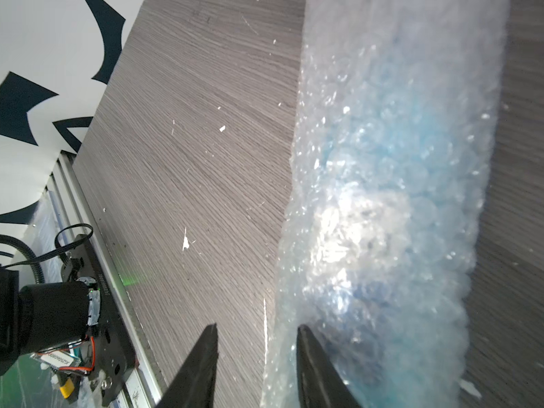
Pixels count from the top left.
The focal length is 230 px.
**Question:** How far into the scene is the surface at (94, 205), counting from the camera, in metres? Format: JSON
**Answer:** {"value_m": 0.333}

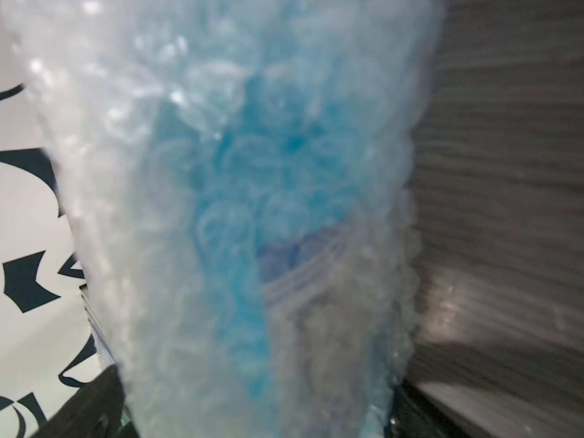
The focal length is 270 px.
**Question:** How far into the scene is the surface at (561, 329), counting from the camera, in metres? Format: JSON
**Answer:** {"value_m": 0.068}

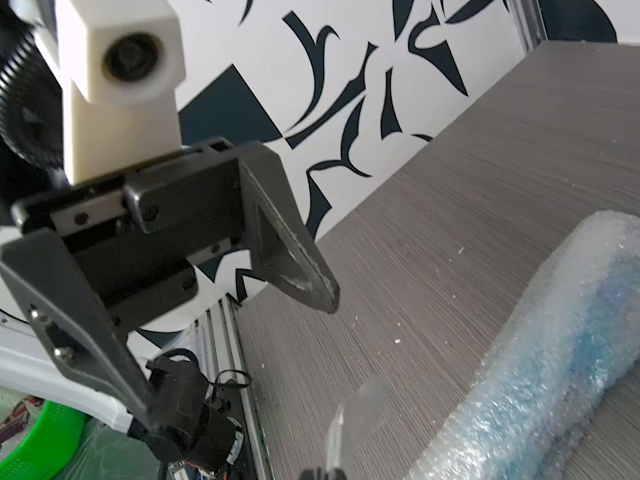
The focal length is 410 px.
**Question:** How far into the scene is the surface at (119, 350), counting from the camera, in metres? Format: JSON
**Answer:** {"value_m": 0.145}

